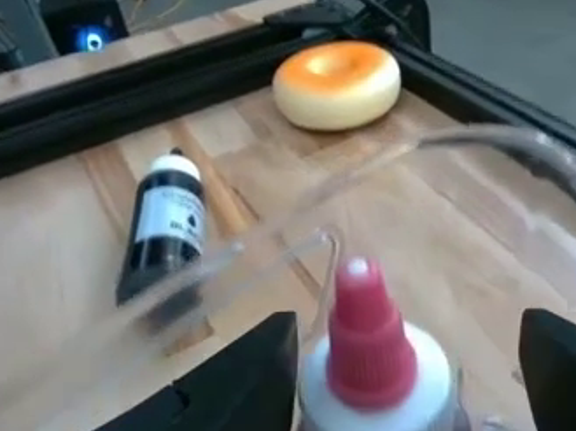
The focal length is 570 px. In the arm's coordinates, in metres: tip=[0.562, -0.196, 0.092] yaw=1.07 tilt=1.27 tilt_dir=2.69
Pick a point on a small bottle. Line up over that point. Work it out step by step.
Small bottle: at (375, 407)
Spot straight below the gripper: (422, 345)
Gap right in the image ≈ -0.008 m
Gap up in the image ≈ -0.016 m
Image right, in the arm's axes = (cos(yaw), sin(yaw)) = (cos(1.07), sin(1.07)) = (0.480, 0.877)
Image up, in the arm's axes = (-sin(yaw), cos(yaw)) = (-0.877, 0.480)
Move = gap right * image right + gap up * image up = -0.008 * (0.480, 0.877) + (-0.016) * (-0.877, 0.480) = (0.010, -0.015) m
Target = tip + move = (0.562, -0.196) + (0.010, -0.015) = (0.572, -0.211) m
Distance to move = sqrt(0.010^2 + (-0.015)^2) = 0.018 m
Lined up before moving (within 0.02 m)? 0.018 < 0.02, so yes
